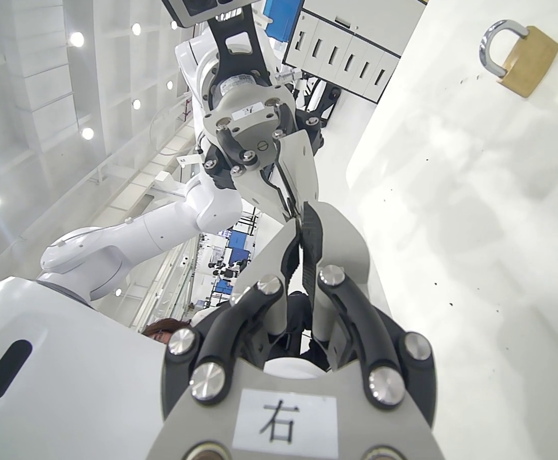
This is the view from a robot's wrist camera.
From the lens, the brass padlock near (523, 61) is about 0.159 m away.
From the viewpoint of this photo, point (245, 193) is 0.151 m away.
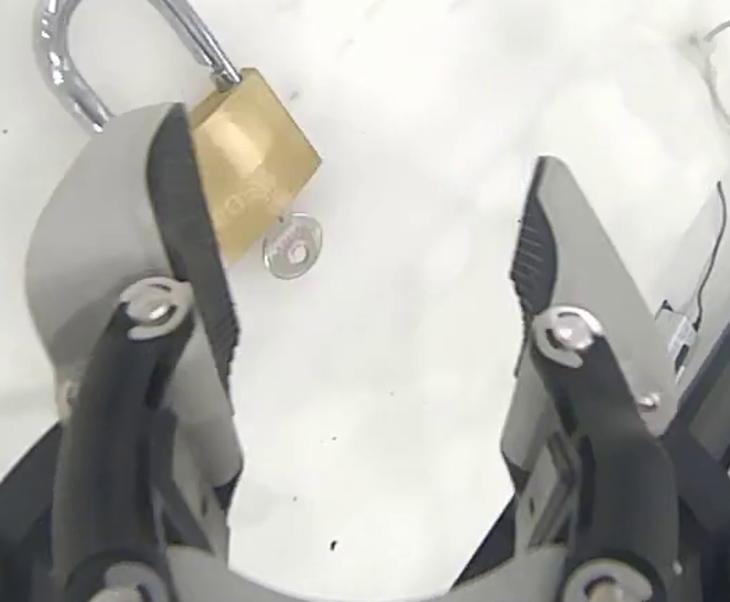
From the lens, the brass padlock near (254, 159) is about 0.166 m away.
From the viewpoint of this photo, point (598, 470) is 0.079 m away.
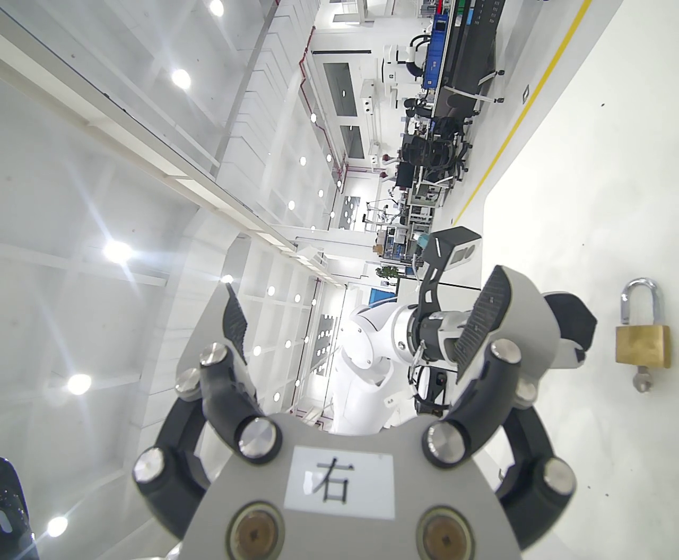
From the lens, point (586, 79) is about 0.297 m away.
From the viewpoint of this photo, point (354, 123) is 5.886 m away.
